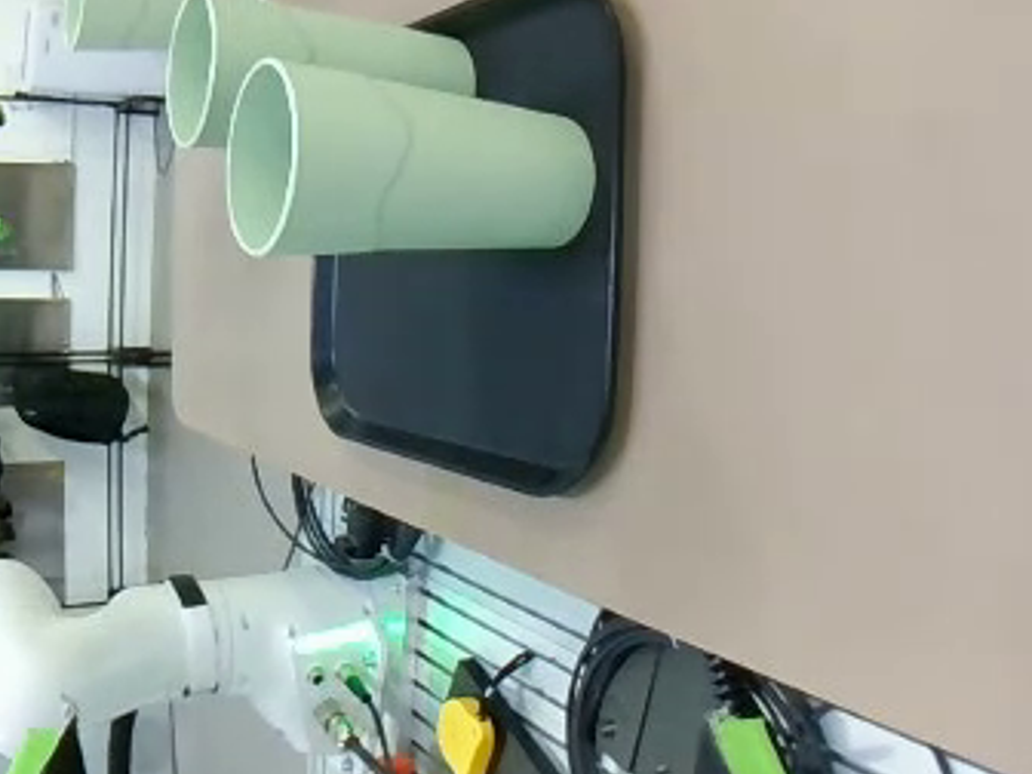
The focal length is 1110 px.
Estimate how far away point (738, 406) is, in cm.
43.6
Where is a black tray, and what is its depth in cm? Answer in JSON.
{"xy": [459, 360], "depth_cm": 63.7}
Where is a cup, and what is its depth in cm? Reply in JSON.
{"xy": [348, 164], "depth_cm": 44.8}
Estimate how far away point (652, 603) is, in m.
0.485
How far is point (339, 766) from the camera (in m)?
1.084
